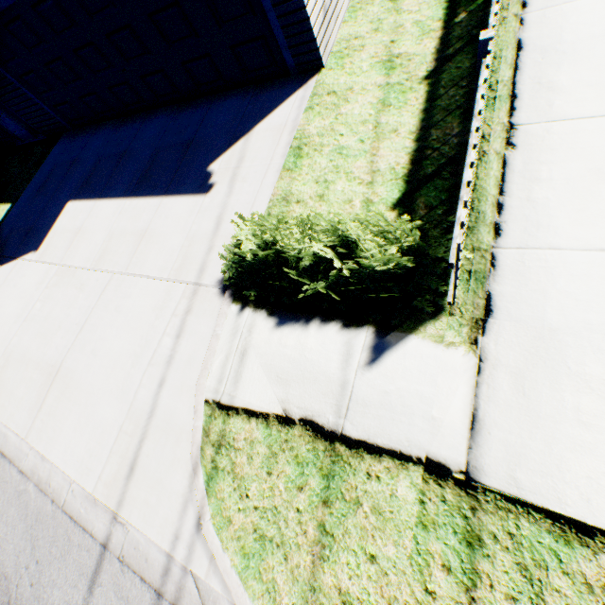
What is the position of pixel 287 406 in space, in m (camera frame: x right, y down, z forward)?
(-0.17, 1.21, 3.53)

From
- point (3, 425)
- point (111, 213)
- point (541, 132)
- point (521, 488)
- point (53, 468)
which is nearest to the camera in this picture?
point (521, 488)

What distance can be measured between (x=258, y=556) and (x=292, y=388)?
166 cm

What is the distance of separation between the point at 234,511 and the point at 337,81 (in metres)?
7.06

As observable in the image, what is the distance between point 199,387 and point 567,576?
12.9 feet

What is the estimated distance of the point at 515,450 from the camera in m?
2.60

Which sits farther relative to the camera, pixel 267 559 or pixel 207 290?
pixel 207 290

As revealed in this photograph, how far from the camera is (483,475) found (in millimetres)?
2615

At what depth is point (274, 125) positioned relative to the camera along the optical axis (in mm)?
5977

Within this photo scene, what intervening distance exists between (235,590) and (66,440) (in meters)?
3.60

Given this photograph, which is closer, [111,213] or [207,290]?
[207,290]

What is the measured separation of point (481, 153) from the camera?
3891mm

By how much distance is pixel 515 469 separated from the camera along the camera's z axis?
255 cm

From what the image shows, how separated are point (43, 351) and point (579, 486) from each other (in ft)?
26.4

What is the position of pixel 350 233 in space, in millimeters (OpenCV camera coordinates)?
(554, -796, 3512)

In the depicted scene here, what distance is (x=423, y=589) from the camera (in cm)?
248

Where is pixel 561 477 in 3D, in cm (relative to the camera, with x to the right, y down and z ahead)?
(207, 141, 242)

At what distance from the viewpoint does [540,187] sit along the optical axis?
11.1 feet

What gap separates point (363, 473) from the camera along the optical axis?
9.75ft

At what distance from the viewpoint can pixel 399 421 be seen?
3.03 metres

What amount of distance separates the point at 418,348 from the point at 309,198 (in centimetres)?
291

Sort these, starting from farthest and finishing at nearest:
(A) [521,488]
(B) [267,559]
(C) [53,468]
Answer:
(C) [53,468] > (B) [267,559] > (A) [521,488]

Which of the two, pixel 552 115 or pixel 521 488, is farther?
pixel 552 115
